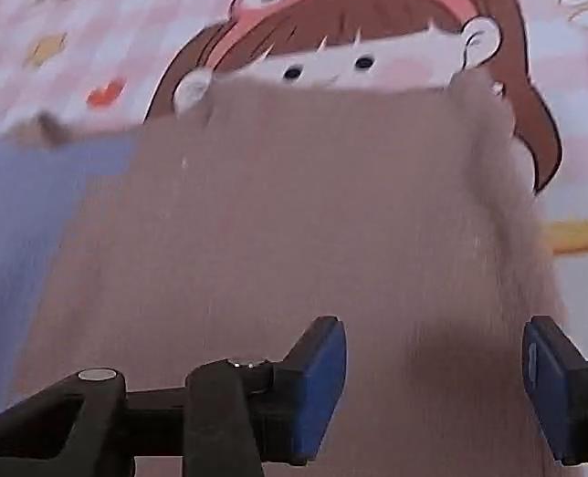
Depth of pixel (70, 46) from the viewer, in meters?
About 0.435 meters.
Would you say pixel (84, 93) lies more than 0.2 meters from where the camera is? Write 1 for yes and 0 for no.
1
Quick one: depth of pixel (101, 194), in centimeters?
About 30.8 centimeters from the camera.
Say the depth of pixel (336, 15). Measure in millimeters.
The camera is 355 millimeters from pixel (336, 15).
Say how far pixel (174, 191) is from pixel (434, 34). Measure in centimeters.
About 14.7 centimeters, straight-line.
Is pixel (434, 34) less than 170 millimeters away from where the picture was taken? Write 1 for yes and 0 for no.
0
